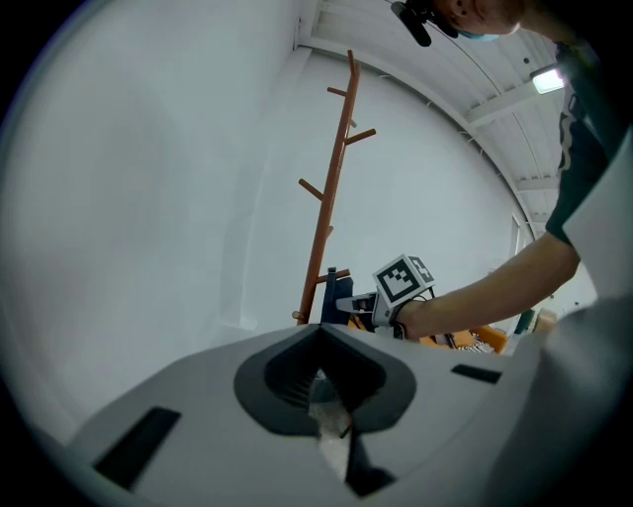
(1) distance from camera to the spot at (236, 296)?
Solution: ~78.6 cm
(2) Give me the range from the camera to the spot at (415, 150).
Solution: ~92.6 cm
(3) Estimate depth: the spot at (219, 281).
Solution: ~71.9 cm
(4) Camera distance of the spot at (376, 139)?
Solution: ~85.2 cm
